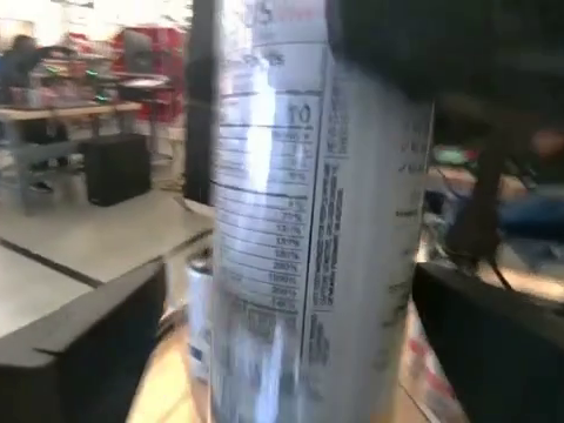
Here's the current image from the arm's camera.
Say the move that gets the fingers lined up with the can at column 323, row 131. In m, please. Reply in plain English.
For a straight-on approach to the can at column 323, row 131, shift the end effector 0.003 metres to the right and 0.045 metres up.
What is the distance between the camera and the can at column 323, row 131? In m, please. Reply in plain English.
The picture puts the can at column 323, row 131 at a depth of 0.076 metres.
